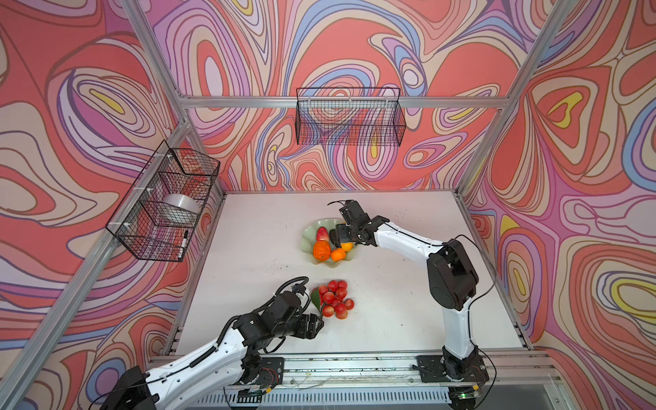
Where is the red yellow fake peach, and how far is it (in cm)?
(322, 234), 101.9 cm
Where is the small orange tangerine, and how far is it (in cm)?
(337, 254), 95.7 cm
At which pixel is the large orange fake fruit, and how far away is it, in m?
(322, 249), 0.960 m
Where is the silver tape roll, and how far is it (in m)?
(177, 204), 0.758 m
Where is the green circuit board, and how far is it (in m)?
(245, 395), 0.721 m
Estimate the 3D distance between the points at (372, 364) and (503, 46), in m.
1.095
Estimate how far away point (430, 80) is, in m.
0.895
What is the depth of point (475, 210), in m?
1.166
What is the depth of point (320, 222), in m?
1.045
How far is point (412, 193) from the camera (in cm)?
127.1
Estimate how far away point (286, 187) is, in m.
1.259
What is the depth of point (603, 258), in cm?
62.0
